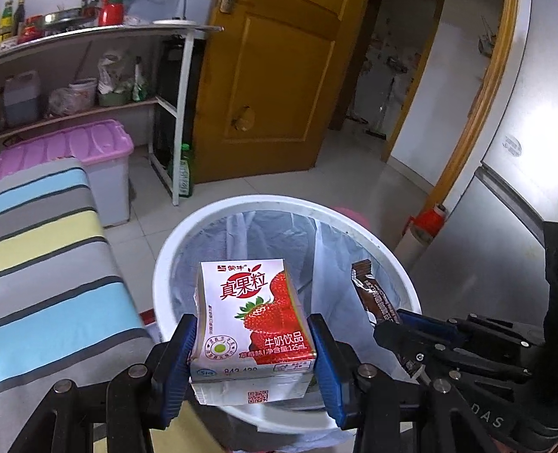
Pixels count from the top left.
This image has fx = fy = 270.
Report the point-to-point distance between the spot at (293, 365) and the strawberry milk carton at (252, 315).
I'd say 2.9 cm.
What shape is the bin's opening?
The bin's opening is round.
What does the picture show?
A black gripper holds a red and white carton with strawberries on it over a white bin lined with a plastic bag, beside a striped surface in a tiled room.
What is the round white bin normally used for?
It is normally used for collecting trash.
